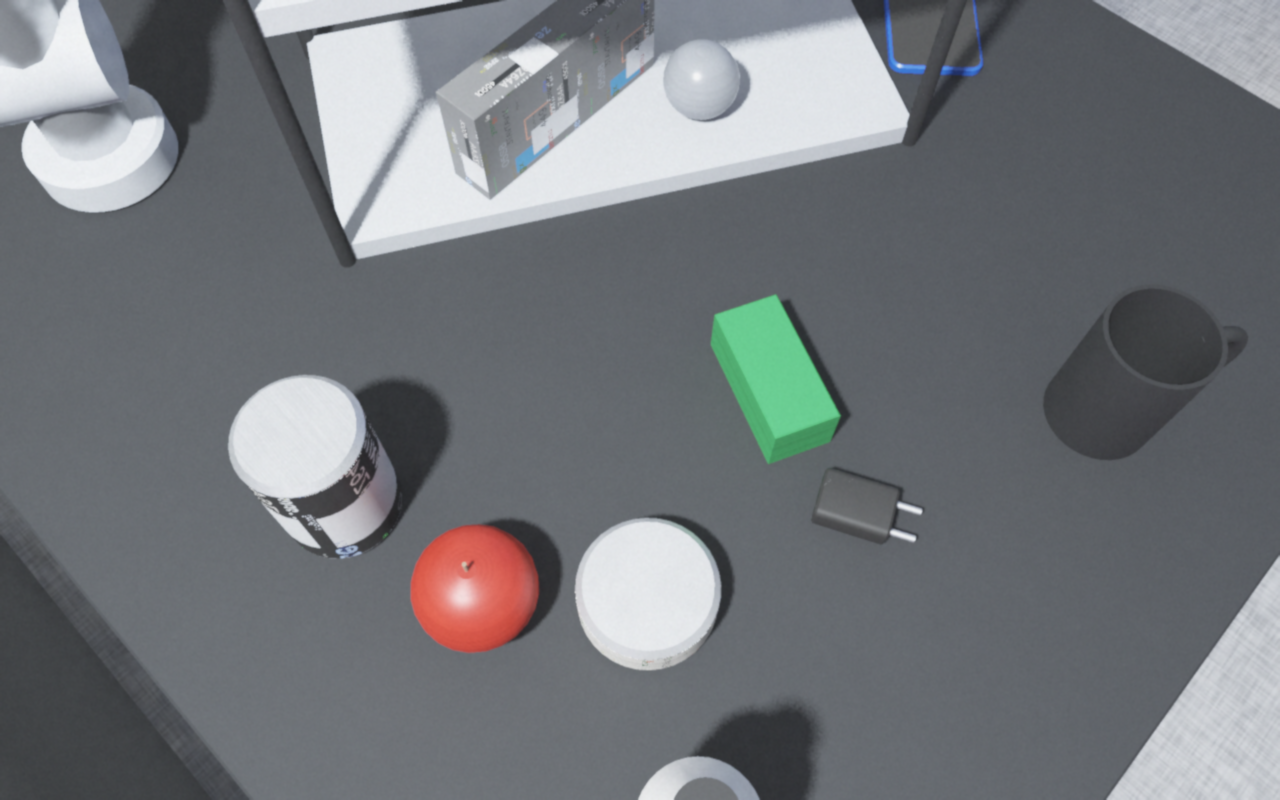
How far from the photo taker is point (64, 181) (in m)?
0.734

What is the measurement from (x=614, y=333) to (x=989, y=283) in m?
0.271

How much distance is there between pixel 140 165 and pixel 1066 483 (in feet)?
2.225

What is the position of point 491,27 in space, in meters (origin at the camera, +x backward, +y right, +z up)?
(-0.826, -0.119, 0.298)

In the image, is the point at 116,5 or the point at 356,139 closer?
the point at 356,139

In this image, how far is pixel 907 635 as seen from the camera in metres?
0.622

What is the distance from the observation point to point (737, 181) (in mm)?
779

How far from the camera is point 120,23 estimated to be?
85.1cm

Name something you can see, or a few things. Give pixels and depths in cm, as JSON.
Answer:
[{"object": "plug", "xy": [859, 507], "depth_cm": 63.8}]

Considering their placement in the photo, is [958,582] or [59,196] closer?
[958,582]

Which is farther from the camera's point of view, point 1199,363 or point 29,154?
point 29,154

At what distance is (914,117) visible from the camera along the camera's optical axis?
768 mm

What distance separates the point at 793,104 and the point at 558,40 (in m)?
0.194

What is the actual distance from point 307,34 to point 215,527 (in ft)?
1.315

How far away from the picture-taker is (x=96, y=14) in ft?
2.279

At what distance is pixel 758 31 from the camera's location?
32.50 inches

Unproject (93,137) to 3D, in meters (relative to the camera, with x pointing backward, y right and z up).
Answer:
(-0.726, -0.384, 0.185)

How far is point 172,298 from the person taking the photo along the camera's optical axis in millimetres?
729
